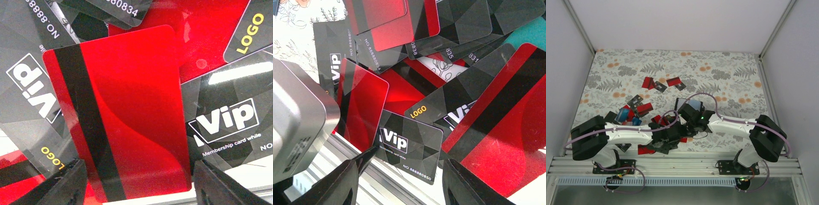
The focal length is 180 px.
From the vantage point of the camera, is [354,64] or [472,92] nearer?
[472,92]

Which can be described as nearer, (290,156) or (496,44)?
(290,156)

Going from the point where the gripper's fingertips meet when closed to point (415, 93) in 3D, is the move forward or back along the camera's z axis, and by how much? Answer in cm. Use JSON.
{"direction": "forward", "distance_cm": 4.2}

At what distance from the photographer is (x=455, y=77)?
120 mm

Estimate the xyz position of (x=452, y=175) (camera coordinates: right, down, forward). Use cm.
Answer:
(1.9, 3.3, 8.2)

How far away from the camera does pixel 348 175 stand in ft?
0.26

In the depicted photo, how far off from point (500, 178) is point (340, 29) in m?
0.17

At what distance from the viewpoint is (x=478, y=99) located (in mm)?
116

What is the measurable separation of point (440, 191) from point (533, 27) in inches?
5.11

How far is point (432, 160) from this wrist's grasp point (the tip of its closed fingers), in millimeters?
57

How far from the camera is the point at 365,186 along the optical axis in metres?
0.20

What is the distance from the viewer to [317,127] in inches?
3.14

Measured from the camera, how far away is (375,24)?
13.8 cm

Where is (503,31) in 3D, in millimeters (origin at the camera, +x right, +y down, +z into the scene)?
(50, -38, 100)

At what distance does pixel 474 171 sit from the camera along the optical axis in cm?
13.1

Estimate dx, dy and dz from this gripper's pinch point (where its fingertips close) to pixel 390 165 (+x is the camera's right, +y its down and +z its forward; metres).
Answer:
(-0.014, 0.025, 0.077)

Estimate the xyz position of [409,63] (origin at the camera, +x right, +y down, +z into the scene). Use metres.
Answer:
(-0.001, -0.029, 0.133)

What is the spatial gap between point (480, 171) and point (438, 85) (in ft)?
0.22

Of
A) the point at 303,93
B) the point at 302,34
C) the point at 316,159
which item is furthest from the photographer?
the point at 316,159

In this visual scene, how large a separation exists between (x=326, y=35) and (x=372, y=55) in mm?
58

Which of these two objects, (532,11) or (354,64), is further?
(354,64)

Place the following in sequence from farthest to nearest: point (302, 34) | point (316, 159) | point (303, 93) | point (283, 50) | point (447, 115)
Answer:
1. point (316, 159)
2. point (283, 50)
3. point (302, 34)
4. point (447, 115)
5. point (303, 93)

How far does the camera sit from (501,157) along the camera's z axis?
0.391 ft

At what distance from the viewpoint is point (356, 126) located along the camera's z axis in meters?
0.18

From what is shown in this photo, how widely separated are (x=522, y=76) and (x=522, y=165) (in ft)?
0.18

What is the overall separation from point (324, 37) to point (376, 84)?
2.86 inches

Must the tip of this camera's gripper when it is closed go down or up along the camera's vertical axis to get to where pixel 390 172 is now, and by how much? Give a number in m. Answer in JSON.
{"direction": "down", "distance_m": 0.032}
